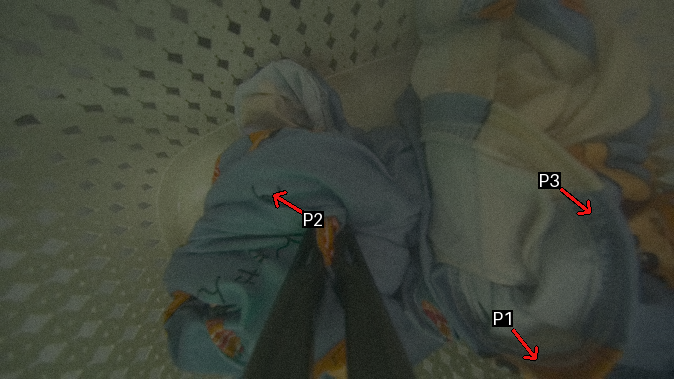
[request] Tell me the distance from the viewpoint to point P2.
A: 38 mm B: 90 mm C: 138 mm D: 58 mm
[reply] B
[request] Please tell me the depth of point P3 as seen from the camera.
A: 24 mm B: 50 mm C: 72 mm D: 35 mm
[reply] C
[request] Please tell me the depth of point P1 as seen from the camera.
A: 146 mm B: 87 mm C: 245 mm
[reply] B
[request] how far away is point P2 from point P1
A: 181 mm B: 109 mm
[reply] B
